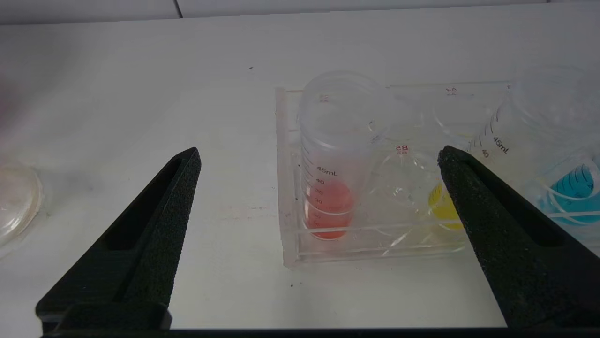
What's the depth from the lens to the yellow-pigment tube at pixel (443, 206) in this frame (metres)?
~0.194 metres.

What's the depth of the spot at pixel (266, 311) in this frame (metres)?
~0.183 metres.

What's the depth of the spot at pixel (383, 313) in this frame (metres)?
~0.183 metres.

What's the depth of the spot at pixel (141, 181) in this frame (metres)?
~0.227 metres.

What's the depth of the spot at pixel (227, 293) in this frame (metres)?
~0.188 metres.

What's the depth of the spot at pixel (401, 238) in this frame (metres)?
~0.204 metres.

